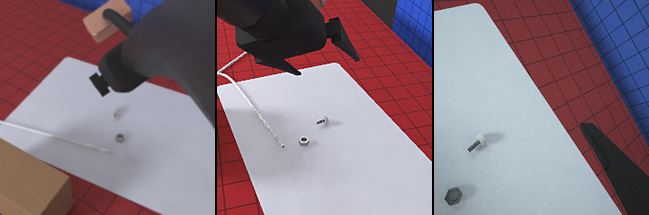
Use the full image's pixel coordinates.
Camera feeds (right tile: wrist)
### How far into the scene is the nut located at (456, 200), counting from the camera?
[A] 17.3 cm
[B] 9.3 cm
[A]

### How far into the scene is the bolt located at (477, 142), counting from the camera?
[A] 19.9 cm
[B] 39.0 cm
[A]

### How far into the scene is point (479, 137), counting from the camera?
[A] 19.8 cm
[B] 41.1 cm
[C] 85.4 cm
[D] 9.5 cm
[A]

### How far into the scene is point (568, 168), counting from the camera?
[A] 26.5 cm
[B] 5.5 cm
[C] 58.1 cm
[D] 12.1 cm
[A]

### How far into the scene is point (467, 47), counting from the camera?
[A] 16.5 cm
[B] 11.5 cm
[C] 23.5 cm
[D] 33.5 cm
[C]

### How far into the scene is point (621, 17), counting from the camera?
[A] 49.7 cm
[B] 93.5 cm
[A]

